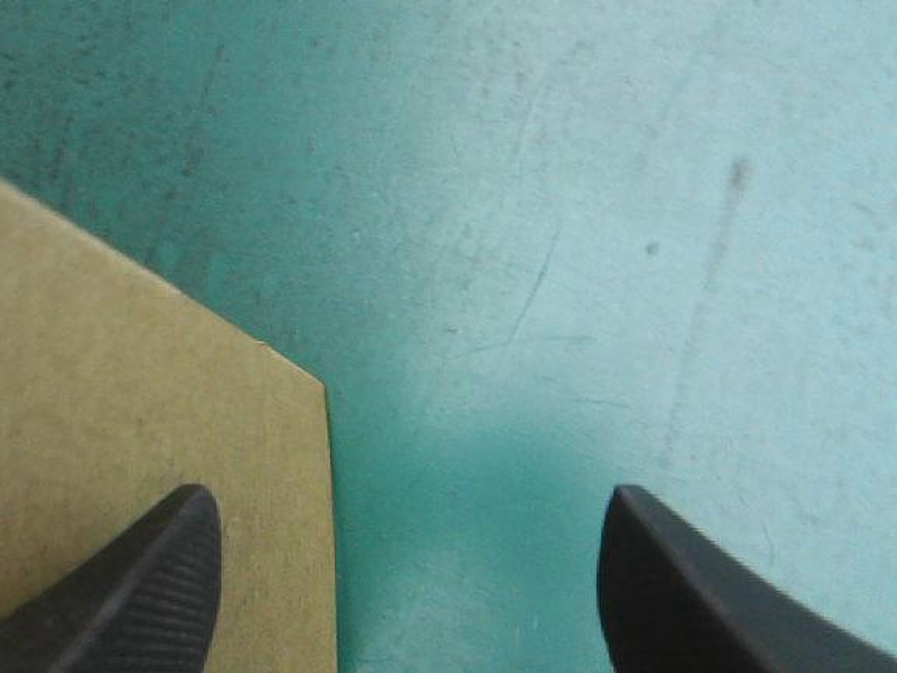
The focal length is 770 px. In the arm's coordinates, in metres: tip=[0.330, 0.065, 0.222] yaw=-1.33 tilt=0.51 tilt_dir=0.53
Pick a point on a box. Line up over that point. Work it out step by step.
Box: pixel (19, 398)
Where the gripper would land: (465, 484)
Error right in the image: about -0.050 m
Error up in the image: about 0.020 m
Image right, in the arm's axes = (cos(yaw), sin(yaw)) = (cos(-1.33), sin(-1.33)) = (0.238, -0.971)
Image up, in the arm's axes = (-sin(yaw), cos(yaw)) = (0.971, 0.238)
Move = error right * image right + error up * image up = -0.050 * (0.238, -0.971) + 0.020 * (0.971, 0.238) = (0.008, 0.053) m
Goal = tip + move = (0.330, 0.065) + (0.008, 0.053) = (0.338, 0.118) m
Length of the move = sqrt(0.008^2 + 0.053^2) = 0.054 m
Lined up before the move (within 0.02 m)? 0.054 >= 0.02, so no
